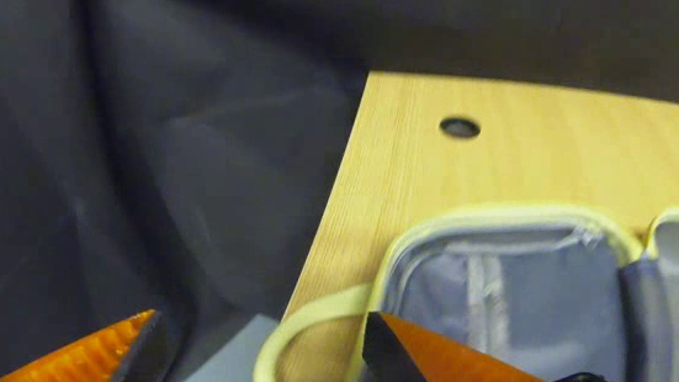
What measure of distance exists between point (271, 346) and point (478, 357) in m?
0.13

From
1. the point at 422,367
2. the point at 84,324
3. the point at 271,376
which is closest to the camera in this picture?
the point at 422,367

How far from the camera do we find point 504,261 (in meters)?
0.27

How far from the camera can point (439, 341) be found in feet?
0.43

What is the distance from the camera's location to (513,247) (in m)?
0.28

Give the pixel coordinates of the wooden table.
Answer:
(561, 148)

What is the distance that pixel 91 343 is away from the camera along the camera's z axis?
4.23 inches

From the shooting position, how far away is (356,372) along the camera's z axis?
193 mm

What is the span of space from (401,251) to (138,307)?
0.62 metres

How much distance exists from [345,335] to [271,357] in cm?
4.5

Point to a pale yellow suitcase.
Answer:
(524,293)

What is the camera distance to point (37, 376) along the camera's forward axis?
0.08 metres

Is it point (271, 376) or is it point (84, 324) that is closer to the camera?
point (271, 376)

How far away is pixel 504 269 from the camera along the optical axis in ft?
0.88

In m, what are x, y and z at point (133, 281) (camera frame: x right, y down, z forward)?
(-0.369, 0.201, 0.640)

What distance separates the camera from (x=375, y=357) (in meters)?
0.15

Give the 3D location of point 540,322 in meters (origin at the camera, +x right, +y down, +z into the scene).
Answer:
(0.143, 0.104, 0.236)
